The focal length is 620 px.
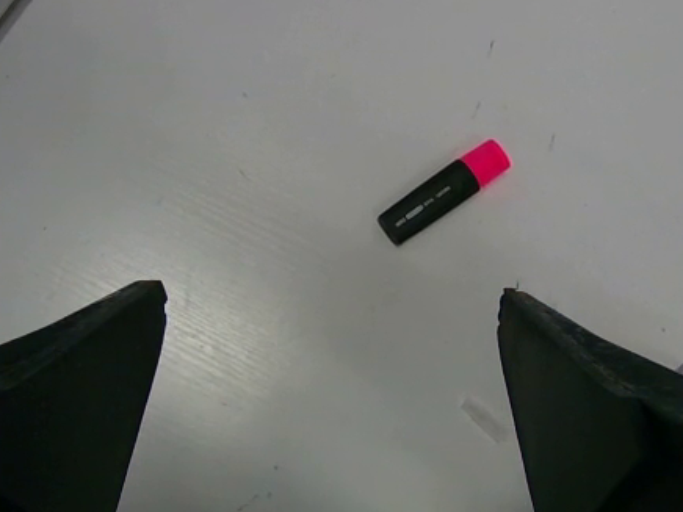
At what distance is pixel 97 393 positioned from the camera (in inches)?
4.52

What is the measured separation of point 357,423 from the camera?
37.9 cm

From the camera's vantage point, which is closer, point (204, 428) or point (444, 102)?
point (204, 428)

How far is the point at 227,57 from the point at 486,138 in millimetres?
192

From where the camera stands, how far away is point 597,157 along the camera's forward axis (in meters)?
0.463

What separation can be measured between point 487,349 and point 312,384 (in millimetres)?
119

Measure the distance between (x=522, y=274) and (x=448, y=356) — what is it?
0.080 metres

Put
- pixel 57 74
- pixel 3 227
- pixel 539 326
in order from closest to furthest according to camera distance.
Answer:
1. pixel 539 326
2. pixel 3 227
3. pixel 57 74

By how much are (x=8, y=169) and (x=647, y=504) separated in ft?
1.262

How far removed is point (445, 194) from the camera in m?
0.412

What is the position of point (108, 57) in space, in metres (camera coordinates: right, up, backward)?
(-0.151, 0.129, -0.395)

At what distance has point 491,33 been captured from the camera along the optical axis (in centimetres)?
46.7

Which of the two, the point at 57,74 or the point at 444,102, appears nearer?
the point at 57,74

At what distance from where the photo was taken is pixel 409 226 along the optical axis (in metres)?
0.404

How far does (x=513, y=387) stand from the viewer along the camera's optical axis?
0.446 feet

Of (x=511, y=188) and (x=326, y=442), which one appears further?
(x=511, y=188)

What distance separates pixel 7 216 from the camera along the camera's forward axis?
36.1 centimetres

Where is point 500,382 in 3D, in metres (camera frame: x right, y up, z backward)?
(0.104, -0.083, -0.405)

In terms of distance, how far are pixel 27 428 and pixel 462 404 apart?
33.7cm

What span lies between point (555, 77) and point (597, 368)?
0.429m

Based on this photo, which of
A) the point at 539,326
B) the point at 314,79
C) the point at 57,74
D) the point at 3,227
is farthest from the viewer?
the point at 314,79

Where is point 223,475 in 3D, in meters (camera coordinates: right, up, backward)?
(-0.067, -0.125, -0.357)

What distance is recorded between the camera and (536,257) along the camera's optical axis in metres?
0.432
